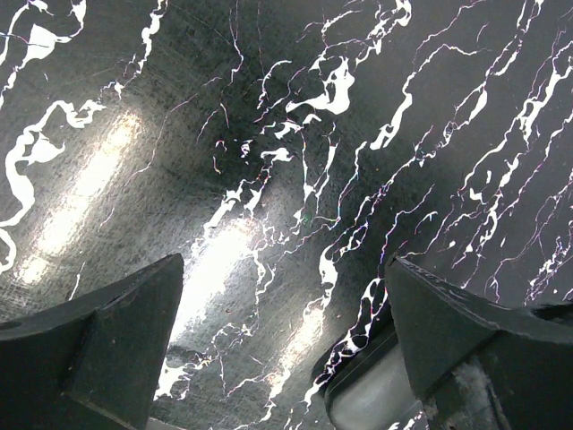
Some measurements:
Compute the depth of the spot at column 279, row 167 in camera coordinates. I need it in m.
Close to 0.258 metres.

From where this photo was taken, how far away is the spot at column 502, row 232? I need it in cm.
It's 33.1 centimetres away.

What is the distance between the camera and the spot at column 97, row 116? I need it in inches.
8.6 inches from the camera.

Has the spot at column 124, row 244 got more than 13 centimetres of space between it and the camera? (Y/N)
Y

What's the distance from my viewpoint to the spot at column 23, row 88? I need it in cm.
Roughly 20.5 centimetres from the viewpoint.

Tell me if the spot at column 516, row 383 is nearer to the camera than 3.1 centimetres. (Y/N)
N

